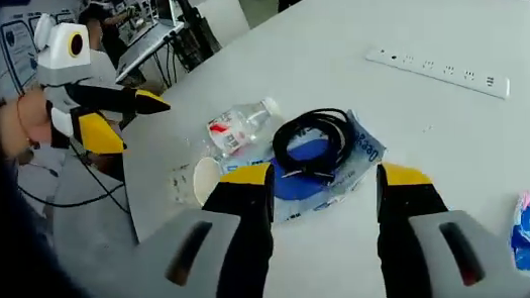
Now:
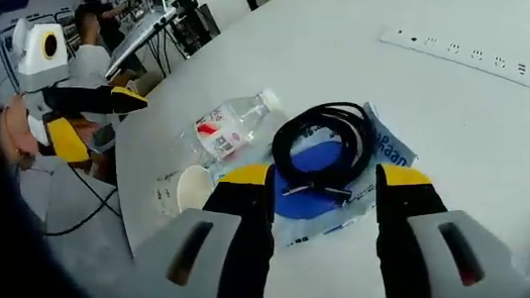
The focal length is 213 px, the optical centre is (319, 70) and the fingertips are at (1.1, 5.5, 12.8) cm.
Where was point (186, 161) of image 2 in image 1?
[198, 155]
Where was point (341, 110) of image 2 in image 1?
[329, 115]
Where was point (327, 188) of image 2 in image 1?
[316, 172]
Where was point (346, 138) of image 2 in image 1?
[332, 136]
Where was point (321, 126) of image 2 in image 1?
[312, 128]
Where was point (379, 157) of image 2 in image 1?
[358, 151]
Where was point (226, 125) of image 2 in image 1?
[235, 125]
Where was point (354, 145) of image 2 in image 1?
[338, 142]
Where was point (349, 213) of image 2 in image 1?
[333, 193]
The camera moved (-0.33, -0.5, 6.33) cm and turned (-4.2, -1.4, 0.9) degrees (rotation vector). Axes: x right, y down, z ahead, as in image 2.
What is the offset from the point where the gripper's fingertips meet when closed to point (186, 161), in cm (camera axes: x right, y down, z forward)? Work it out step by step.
In image 1: (198, 155)
Lens distortion: too large to triangulate
Depth ≈ 21.5 cm
Right of the camera ≈ -17.1 cm
Down from the camera ≈ 11.6 cm
Offset = (right, down, depth) - fingertips = (-17.1, 11.6, 21.5) - (1.1, 5.5, 12.8) = (-18.2, 6.1, 8.7) cm
Between the fingers? no
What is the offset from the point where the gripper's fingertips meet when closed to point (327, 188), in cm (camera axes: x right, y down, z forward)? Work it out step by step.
In image 1: (316, 172)
Lens distortion: too large to triangulate
Depth ≈ 17.3 cm
Right of the camera ≈ 0.7 cm
Down from the camera ≈ 10.7 cm
Offset = (right, down, depth) - fingertips = (0.7, 10.7, 17.3) - (1.1, 5.5, 12.8) = (-0.4, 5.2, 4.5) cm
Between the fingers? no
